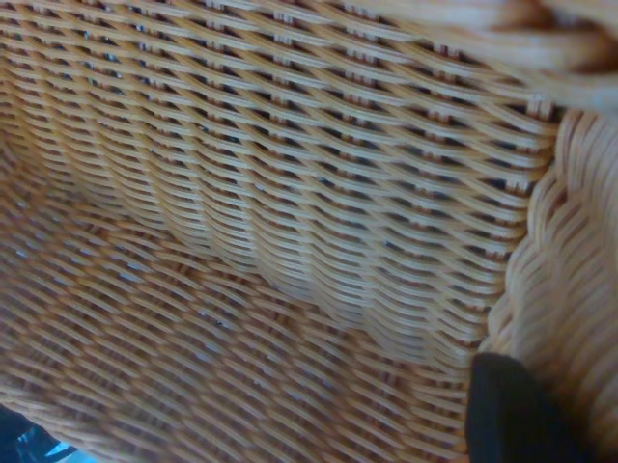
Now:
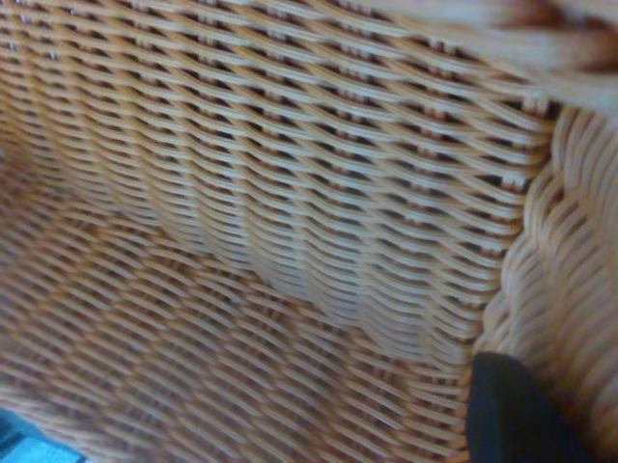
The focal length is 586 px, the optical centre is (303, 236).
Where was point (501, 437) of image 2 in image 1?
on the gripper
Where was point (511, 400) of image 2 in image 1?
on the gripper
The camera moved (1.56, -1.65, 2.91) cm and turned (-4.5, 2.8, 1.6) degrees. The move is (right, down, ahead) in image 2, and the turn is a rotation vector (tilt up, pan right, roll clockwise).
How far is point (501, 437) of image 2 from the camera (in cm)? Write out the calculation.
Same point in image 1: it moves with the camera, so can't triangulate
Depth by eye ~ 9.4 cm
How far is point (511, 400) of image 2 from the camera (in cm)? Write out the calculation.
Same point in image 1: it moves with the camera, so can't triangulate
Depth by eye ~ 10.2 cm
